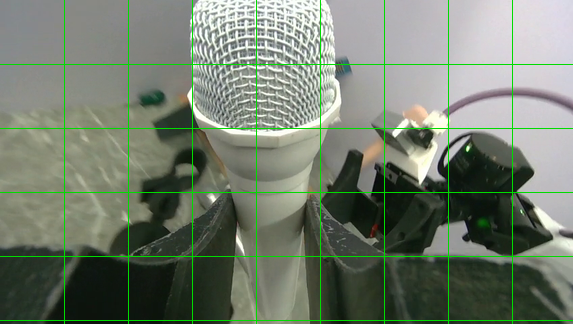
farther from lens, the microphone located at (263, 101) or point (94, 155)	Point (94, 155)
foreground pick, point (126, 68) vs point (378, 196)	Point (378, 196)
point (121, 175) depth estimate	22.9 in
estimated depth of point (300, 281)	25.2 in
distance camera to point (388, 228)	13.5 in
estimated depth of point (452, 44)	26.7 in
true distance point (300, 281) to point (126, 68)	23.6 in
